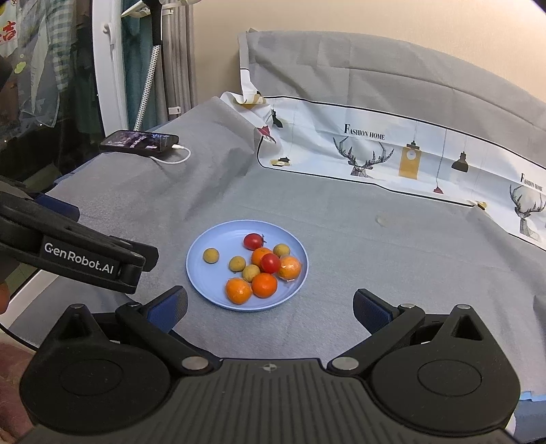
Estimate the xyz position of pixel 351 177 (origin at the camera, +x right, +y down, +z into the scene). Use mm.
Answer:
(226, -148, 687)

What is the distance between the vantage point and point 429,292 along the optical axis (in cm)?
38.3

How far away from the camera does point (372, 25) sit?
0.61 meters

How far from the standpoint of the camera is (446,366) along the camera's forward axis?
4.8cm

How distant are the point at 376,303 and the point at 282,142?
2.418 ft

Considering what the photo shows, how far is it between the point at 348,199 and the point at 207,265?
375 millimetres

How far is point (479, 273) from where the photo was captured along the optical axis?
1.331 feet

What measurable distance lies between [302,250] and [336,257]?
74 millimetres

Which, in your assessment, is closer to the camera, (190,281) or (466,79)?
(190,281)

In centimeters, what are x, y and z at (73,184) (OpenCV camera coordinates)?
(-31.4, -7.1, 31.4)

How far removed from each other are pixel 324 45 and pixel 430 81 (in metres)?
0.34

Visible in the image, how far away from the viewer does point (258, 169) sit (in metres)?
0.69

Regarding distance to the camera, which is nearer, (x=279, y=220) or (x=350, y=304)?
(x=350, y=304)

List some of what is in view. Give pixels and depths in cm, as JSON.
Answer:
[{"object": "blue plate", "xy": [198, 280], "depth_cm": 38.4}]

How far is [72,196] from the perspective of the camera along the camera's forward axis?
0.988ft

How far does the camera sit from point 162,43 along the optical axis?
2.126ft

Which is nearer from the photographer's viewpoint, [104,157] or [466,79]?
[104,157]

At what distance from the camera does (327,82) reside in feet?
2.16
